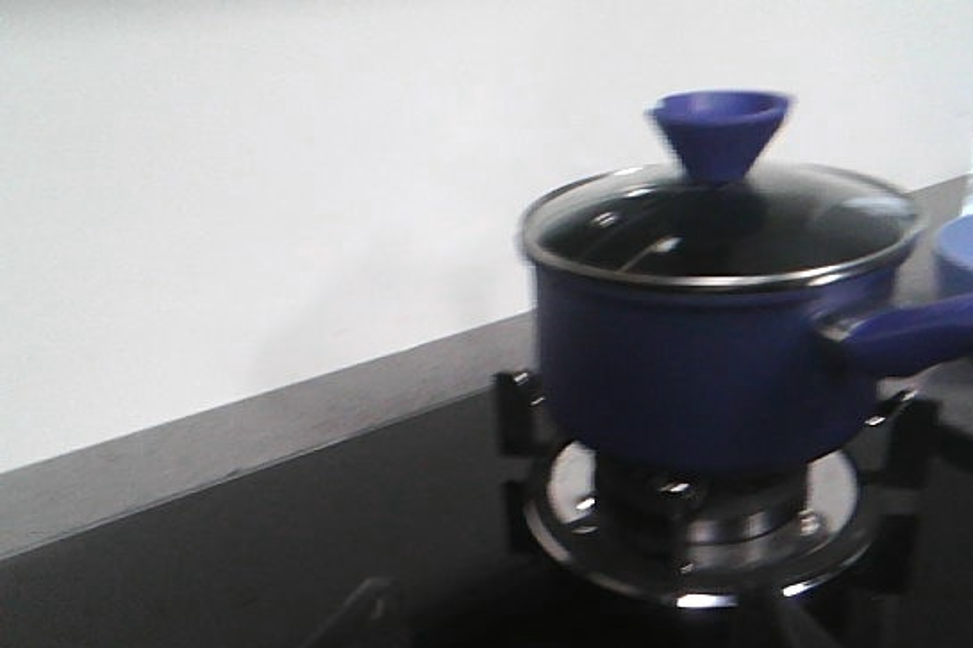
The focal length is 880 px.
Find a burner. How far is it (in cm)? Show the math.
Location: (656, 536)
Opposite edges: (527, 522), (871, 533)
Size in the image = √((871 − 527)² + (533 − 522)²) = 344 px
Actual size ≈ 15.9 cm
Distance from the camera = focal length × actual size / size in the image = 880 × 15.9 / 344 = 40.7 cm
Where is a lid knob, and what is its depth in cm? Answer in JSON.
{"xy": [720, 129], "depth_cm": 33.6}
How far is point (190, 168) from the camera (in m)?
0.506
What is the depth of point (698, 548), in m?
0.391
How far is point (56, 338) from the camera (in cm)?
50.6
